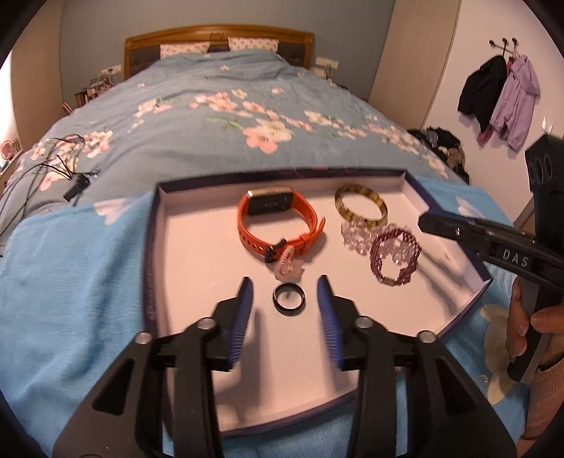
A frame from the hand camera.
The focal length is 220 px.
The orange smartwatch at (x=263, y=201) is how far from the camera in inches? 7.2 in
gripper aperture needed for the orange smartwatch at (x=263, y=201) in inches? 2.6 in
